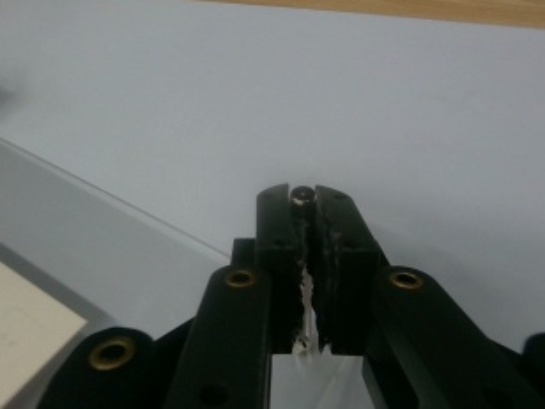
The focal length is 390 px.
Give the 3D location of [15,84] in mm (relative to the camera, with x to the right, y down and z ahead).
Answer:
(-220, -103, 320)

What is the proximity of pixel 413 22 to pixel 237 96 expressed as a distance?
0.113m

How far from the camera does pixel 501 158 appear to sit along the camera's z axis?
0.161 meters

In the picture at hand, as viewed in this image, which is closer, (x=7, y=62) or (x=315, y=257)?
(x=315, y=257)

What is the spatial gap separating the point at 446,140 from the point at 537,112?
4.0 cm

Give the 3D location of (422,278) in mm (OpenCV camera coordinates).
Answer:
(28, 14, 72)

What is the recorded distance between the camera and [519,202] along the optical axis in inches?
5.84

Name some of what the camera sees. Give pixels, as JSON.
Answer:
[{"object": "small screw", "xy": [299, 195]}]

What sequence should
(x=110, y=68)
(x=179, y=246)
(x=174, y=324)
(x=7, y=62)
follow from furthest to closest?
(x=7, y=62) > (x=110, y=68) > (x=179, y=246) > (x=174, y=324)

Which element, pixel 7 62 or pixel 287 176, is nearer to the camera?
pixel 287 176

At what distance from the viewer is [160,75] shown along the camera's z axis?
0.877 feet

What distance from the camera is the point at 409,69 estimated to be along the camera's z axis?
206 millimetres

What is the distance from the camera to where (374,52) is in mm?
223

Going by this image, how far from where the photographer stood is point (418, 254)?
14.7 centimetres

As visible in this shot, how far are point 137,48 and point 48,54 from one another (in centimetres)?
10.4

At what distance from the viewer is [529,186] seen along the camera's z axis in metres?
0.151

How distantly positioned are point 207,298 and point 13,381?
144mm

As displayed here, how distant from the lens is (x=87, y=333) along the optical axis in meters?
0.162
